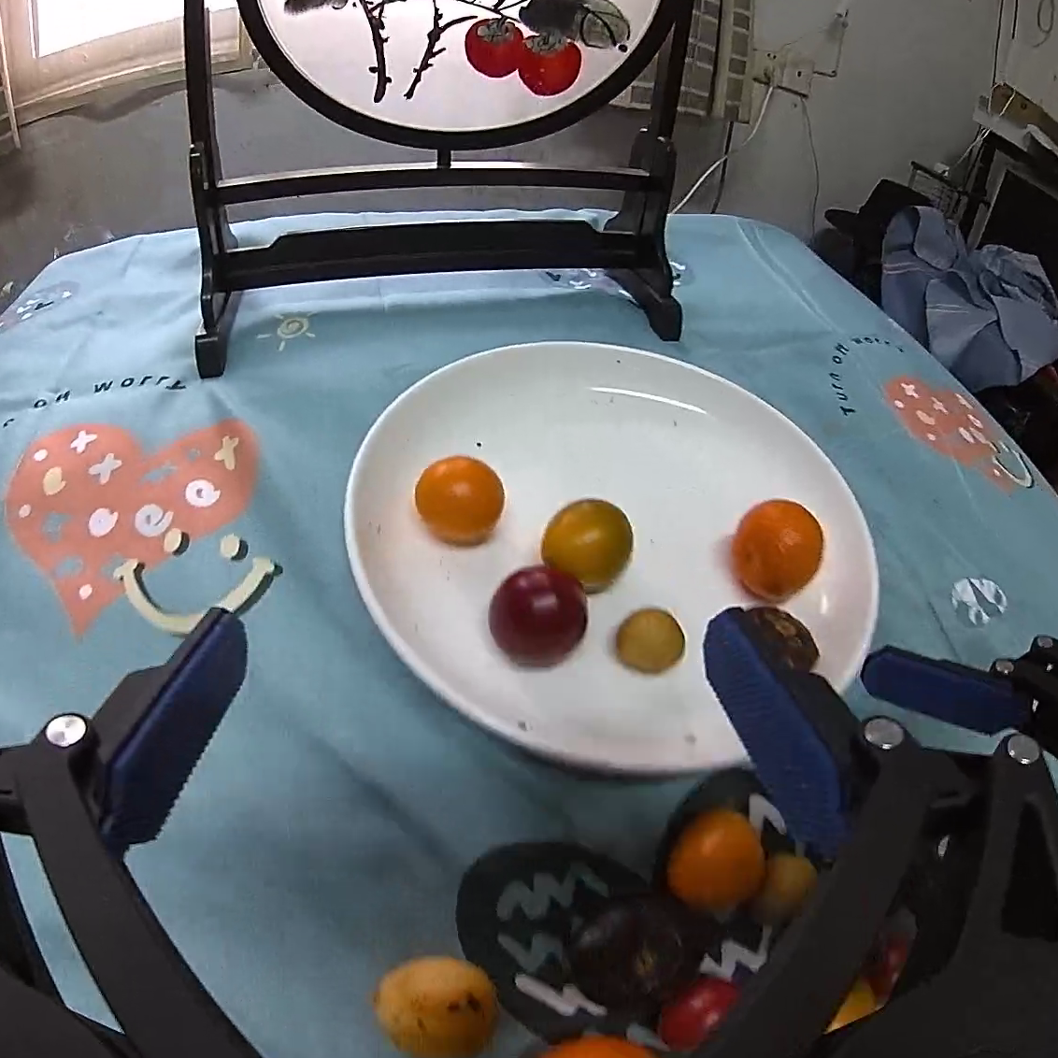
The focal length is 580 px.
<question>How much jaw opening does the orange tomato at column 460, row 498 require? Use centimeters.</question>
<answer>~3.9cm</answer>
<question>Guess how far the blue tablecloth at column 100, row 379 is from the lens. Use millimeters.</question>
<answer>~335mm</answer>
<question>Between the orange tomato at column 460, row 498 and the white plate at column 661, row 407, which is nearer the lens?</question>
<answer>the orange tomato</answer>
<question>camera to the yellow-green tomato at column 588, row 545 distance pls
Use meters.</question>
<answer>~0.222m</answer>
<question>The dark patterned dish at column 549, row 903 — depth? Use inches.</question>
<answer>~5.8in</answer>
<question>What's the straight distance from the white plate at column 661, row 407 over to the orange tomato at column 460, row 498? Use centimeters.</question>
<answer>~15.9cm</answer>
